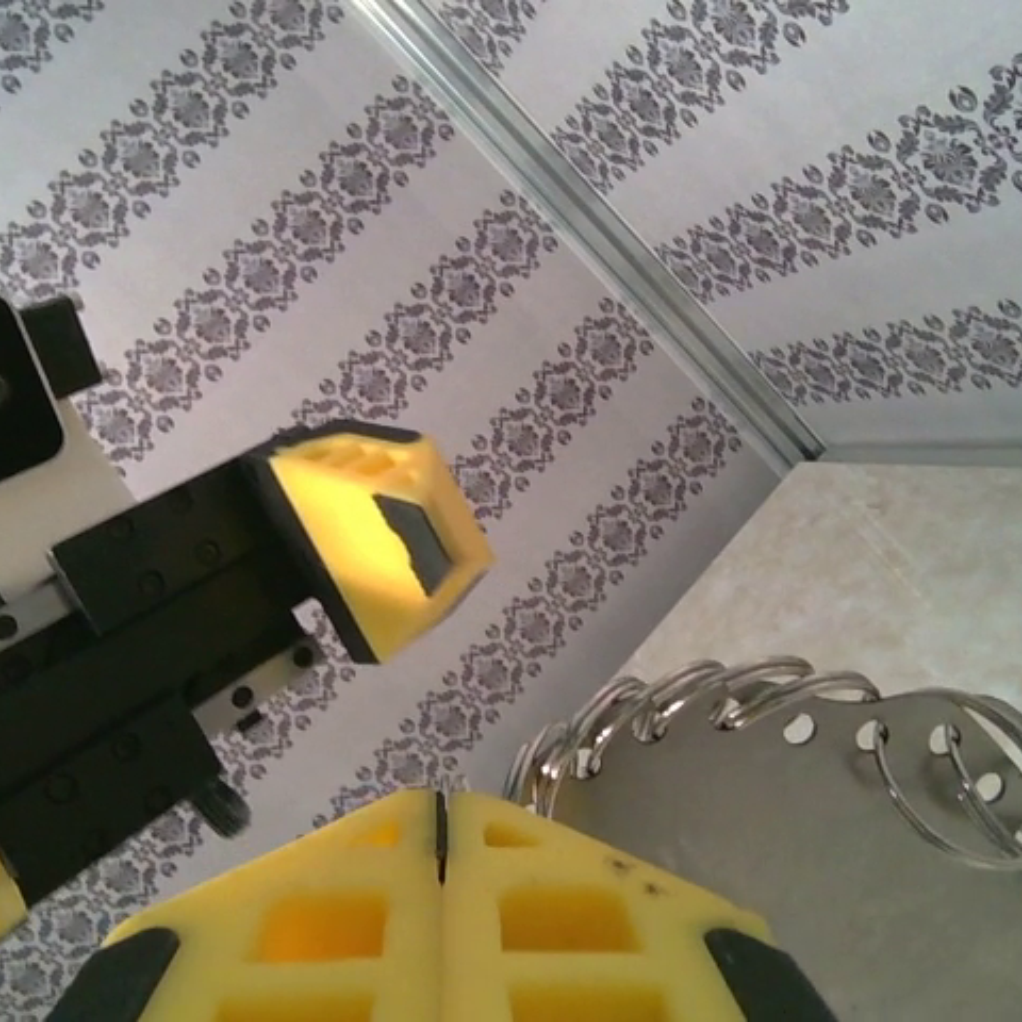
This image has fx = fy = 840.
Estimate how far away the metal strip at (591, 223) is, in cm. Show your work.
Physical span ≈ 4.6 cm
Opposite edges: (570, 243), (609, 207)
Apparent span = sqrt((609 - 570)^2 + (243 - 207)^2) = 53 px
Depth = focal length * physical span / apparent span = 840 * 4.6 / 53 = 72.9 cm
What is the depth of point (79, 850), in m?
0.18
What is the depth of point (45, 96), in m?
0.68
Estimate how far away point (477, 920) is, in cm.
6.6
